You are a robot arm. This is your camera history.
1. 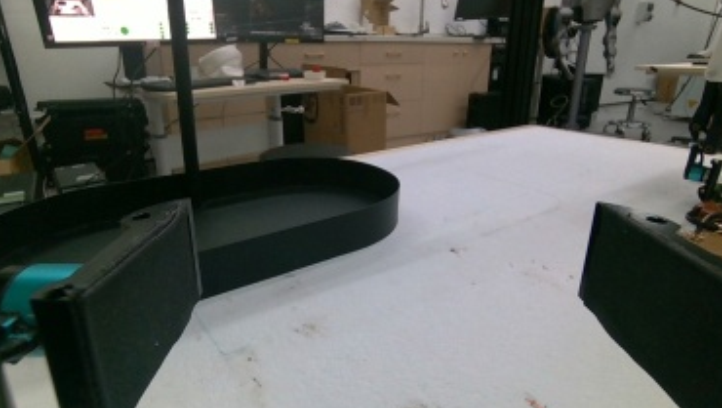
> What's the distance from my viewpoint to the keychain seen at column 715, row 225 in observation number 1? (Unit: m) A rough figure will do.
0.3
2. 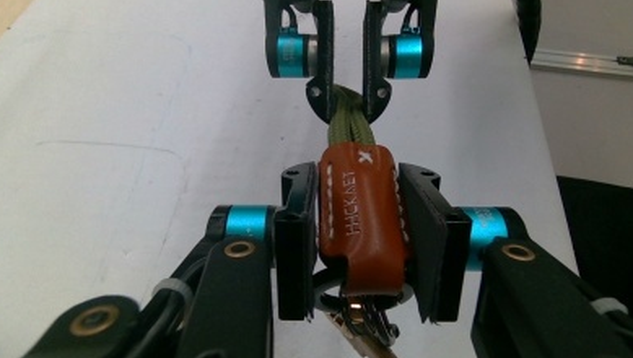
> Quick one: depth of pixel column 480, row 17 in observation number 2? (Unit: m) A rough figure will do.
0.3
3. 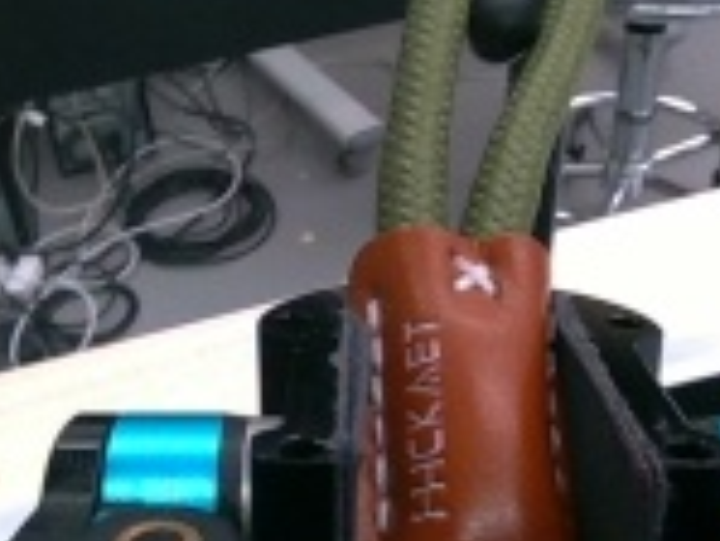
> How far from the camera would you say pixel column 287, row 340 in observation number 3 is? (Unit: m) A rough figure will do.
0.1
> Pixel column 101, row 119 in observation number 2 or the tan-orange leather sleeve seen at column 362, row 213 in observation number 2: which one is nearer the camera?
tan-orange leather sleeve seen at column 362, row 213 in observation number 2
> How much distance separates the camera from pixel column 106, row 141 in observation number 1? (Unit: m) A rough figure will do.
2.3
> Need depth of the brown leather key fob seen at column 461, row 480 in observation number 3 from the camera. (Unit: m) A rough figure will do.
0.1
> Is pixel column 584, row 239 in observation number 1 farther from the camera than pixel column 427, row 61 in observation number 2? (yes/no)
Yes
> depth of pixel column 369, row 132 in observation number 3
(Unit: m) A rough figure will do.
1.7
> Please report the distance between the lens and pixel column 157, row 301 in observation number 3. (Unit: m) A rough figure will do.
1.5
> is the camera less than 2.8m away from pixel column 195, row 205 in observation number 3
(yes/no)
Yes
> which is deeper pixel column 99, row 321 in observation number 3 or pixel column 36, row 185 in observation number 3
pixel column 36, row 185 in observation number 3
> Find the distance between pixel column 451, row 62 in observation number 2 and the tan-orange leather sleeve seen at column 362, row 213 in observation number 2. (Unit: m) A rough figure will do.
0.3
